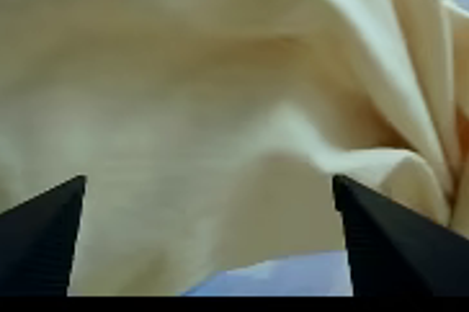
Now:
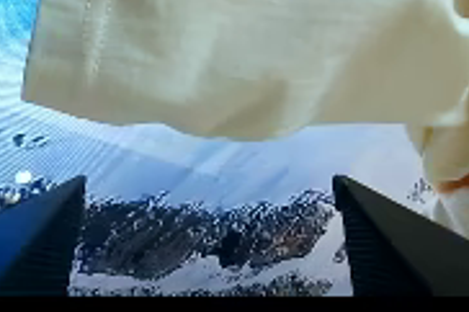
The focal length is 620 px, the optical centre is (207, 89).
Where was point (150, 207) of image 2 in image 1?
out of view
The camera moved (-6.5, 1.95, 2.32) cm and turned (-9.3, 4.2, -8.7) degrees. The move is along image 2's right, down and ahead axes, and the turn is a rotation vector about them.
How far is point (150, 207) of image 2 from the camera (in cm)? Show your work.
Same point in image 1: out of view, so can't triangulate
Depth ≈ 28.3 cm
